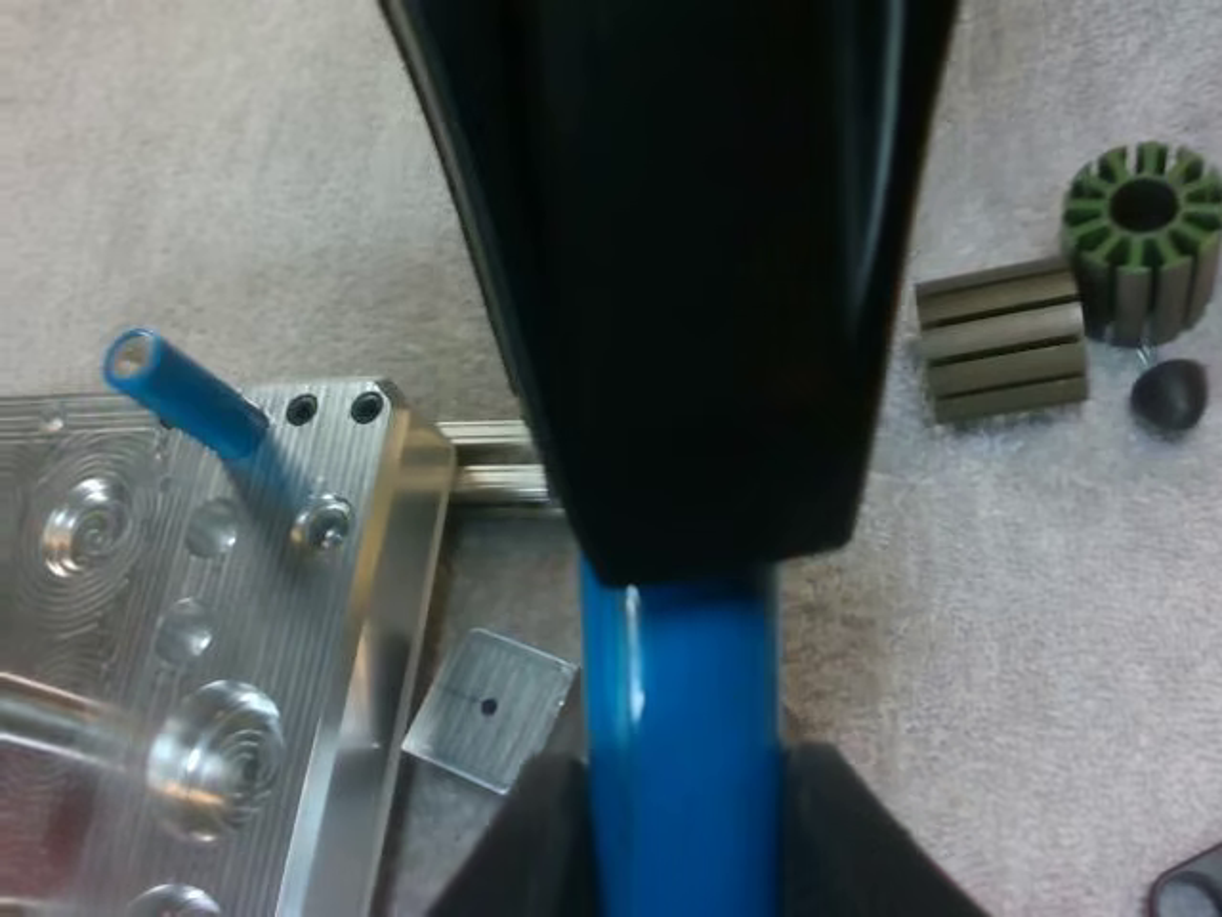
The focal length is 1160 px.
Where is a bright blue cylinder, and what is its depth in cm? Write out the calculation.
Position in the image: (680, 654)
Edge pixels: (591, 741), (778, 738)
Size in pixels = sqrt((778 - 591)**2 + (741 - 738)**2) = 187 px
Physical size ~ 1.4 cm
Depth = focal length * physical size / size in pixels = 1160 * 1.4 / 187 = 8.7 cm
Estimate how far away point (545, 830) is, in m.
0.08
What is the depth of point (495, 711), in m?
0.32
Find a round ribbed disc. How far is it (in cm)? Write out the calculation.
Position in the image: (1142, 205)
Edge pixels: (1141, 144), (1141, 342)
Size in pixels = 342 - 144 = 198 px
Physical size ~ 5.3 cm
Depth = focal length * physical size / size in pixels = 1160 * 5.3 / 198 = 31.1 cm
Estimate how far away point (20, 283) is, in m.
0.50
